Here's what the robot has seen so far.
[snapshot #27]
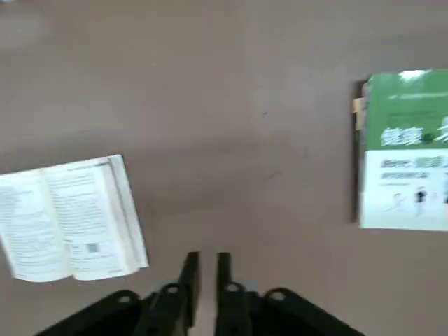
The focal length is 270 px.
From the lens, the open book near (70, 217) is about 21.3 in away.
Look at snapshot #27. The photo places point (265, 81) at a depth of 18.0 in.
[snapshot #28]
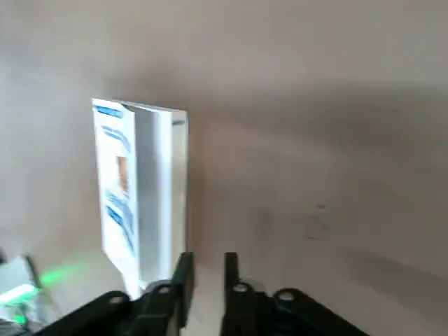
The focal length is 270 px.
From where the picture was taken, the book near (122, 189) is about 13.0 in away.
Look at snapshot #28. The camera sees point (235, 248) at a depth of 10.6 in.
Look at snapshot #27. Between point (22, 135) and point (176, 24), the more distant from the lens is point (22, 135).
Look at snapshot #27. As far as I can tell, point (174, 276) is 22.1 in from the camera.
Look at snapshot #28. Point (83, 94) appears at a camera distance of 16.4 in.
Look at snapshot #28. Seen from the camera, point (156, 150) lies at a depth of 11.2 in.
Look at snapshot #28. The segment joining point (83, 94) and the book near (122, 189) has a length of 7.5 in.
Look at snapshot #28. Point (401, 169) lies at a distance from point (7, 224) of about 48.8 in.
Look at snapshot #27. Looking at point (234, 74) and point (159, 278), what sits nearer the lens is point (234, 74).
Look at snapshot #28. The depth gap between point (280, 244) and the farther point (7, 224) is 29.6 in.
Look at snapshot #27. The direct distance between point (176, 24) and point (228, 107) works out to 6.5 in.
